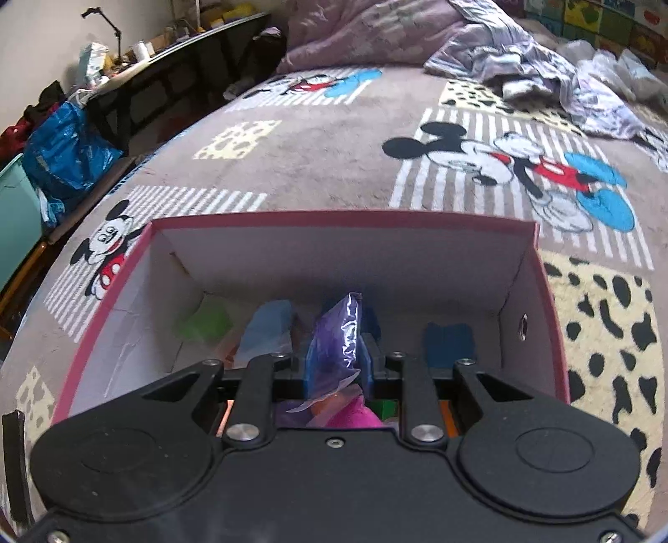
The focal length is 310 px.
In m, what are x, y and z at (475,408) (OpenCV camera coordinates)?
(0.034, 0.033, 0.064)

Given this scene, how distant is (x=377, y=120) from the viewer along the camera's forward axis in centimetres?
47.0

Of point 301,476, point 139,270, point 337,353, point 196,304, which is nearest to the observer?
point 301,476

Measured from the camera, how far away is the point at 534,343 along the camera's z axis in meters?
0.139

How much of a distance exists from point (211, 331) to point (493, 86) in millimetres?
697

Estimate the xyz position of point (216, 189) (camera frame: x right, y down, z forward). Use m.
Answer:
(-0.172, -0.116, 0.417)

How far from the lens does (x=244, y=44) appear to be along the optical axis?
4.238 ft

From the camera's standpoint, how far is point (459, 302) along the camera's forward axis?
0.215m

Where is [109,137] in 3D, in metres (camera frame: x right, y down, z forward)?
(-0.898, -0.527, 0.910)

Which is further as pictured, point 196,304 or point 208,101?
point 208,101

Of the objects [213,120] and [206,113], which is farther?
[206,113]

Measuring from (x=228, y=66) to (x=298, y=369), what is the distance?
1.891 m

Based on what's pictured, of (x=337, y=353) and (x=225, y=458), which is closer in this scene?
(x=225, y=458)

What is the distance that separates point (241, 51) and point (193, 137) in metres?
1.172

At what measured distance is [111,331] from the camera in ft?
0.589

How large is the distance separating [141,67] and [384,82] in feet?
2.572

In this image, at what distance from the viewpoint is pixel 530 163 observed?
1.127 feet

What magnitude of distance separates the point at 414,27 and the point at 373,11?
126mm

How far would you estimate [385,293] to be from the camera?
0.721ft

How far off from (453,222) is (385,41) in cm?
75.3

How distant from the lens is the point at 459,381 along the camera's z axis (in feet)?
0.256

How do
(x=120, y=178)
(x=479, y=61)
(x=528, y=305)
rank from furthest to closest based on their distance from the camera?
(x=120, y=178), (x=479, y=61), (x=528, y=305)

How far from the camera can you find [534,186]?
314mm
